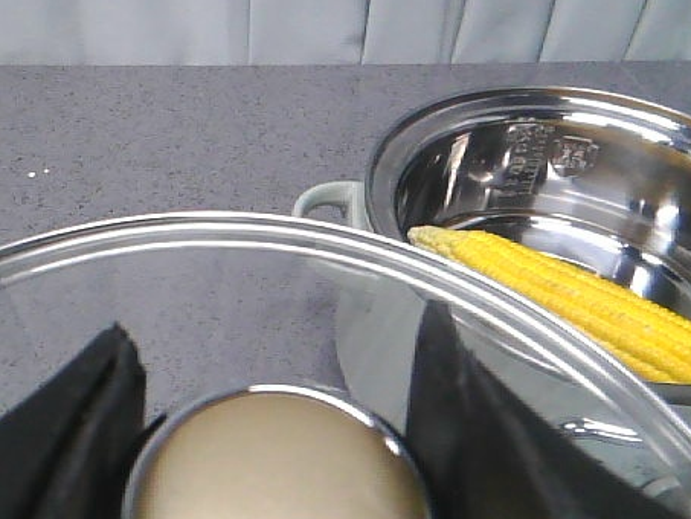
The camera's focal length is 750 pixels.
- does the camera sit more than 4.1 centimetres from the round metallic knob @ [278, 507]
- Yep
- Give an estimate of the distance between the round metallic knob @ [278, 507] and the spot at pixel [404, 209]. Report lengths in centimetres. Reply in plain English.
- In the real scene, the round metallic knob @ [278, 507] and the spot at pixel [404, 209] are separated by 31.4 centimetres, point to point.
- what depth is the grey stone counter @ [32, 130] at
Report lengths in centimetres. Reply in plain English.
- The depth of the grey stone counter @ [32, 130] is 62.3 centimetres.
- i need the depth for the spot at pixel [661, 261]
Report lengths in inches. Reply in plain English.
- The estimated depth of the spot at pixel [661, 261] from the camera is 18.6 inches.
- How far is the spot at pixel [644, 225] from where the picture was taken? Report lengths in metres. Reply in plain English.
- In this image, the depth of the spot at pixel [644, 225] is roughly 0.476 metres.
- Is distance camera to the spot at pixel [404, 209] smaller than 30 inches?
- Yep
